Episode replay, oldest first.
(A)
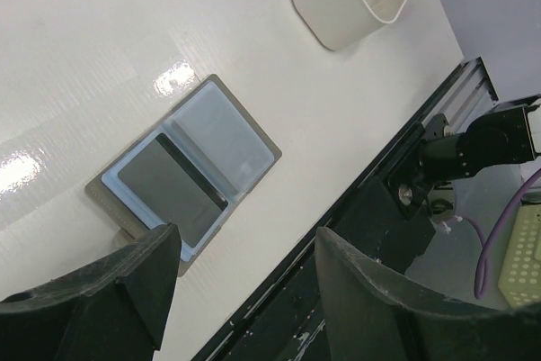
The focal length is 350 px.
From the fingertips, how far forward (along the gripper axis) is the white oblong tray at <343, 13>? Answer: 31.2 cm
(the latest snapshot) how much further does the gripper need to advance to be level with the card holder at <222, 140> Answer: 15.4 cm
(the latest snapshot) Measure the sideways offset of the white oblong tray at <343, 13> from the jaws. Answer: 9.5 cm right
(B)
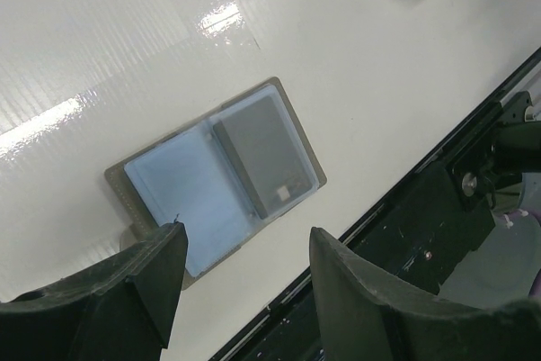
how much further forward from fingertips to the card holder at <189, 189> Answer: 7.9 cm
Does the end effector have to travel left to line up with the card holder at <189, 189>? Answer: yes
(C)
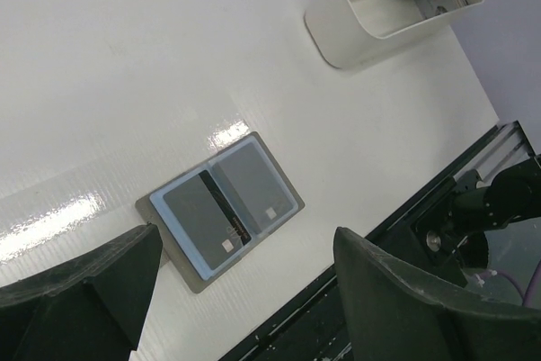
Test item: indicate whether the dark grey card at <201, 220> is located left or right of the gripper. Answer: left
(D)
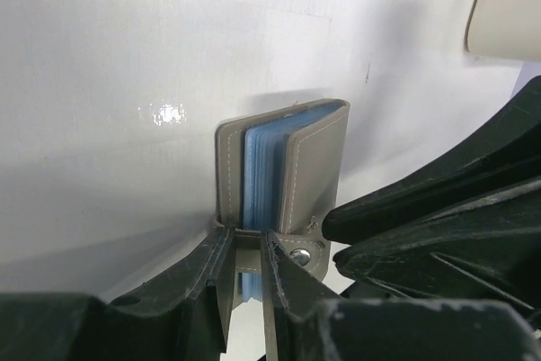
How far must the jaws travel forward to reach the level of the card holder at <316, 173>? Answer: 2.9 cm
